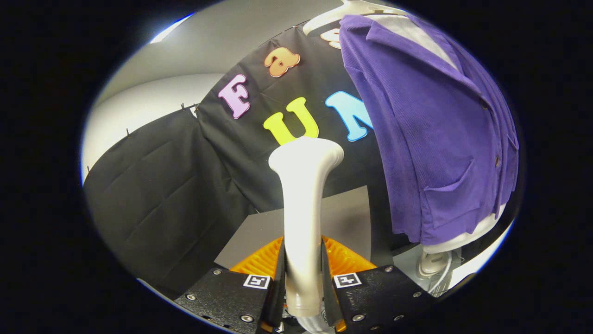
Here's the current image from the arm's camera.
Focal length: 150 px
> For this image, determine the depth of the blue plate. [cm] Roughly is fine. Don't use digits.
Not in the image.
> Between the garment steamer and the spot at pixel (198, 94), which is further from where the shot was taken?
The spot at pixel (198, 94).
